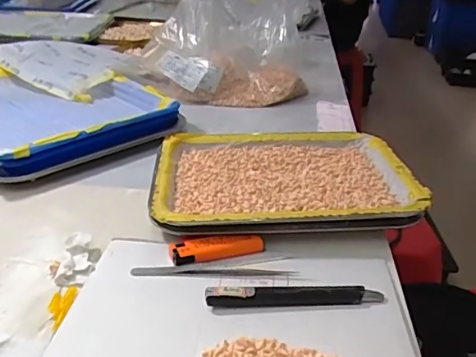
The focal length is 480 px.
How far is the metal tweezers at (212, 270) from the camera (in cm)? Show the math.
Edge pixels: (129, 271), (296, 272)
True size across the line of sight: about 13.7 cm
Apparent size = sqrt((296 - 129)^2 + (272 - 271)^2) = 167 px
Depth = focal length * true size / apparent size = 480 * 13.7 / 167 = 39.4 cm
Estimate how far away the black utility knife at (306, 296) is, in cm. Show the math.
Edge pixels: (205, 297), (383, 295)
True size across the line of sight: about 13.5 cm
Apparent size = sqrt((383 - 205)^2 + (297 - 295)^2) = 178 px
Depth = focal length * true size / apparent size = 480 * 13.5 / 178 = 36.4 cm
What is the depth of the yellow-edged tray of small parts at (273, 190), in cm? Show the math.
Edge pixels: (147, 201), (432, 195)
True size across the line of sight: about 30.0 cm
Apparent size = sqrt((432 - 147)^2 + (201 - 195)^2) = 285 px
Depth = focal length * true size / apparent size = 480 * 30.0 / 285 = 50.5 cm
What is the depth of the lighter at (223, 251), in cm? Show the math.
Edge pixels: (168, 254), (264, 242)
True size across the line of sight: about 8.3 cm
Apparent size = sqrt((264 - 168)^2 + (254 - 242)^2) = 97 px
Depth = focal length * true size / apparent size = 480 * 8.3 / 97 = 41.1 cm
